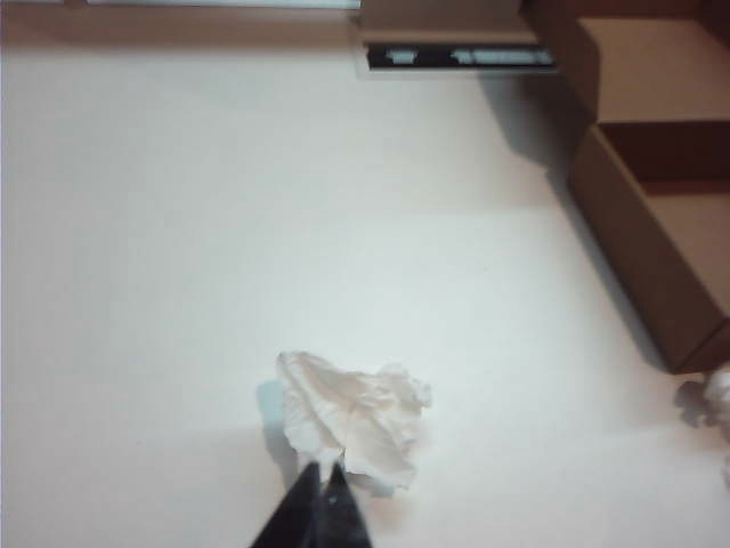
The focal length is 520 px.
L/R of the box @ 629,228 w.r.t. gripper = right
end effector approach offset of the box @ 629,228 (centimetres) = 27.1
